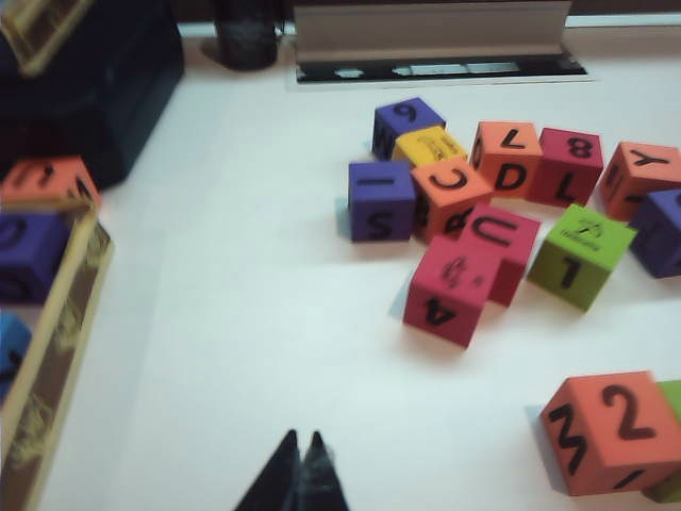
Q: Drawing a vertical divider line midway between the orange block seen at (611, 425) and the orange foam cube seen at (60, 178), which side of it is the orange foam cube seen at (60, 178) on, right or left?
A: Left
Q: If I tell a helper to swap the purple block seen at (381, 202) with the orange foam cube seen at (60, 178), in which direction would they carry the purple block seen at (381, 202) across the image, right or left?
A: Left
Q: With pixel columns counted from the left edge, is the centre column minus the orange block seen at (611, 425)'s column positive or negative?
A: Negative
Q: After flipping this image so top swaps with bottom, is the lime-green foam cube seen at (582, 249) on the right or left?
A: Right
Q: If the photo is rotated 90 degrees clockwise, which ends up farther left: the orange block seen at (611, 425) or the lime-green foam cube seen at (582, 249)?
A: The orange block
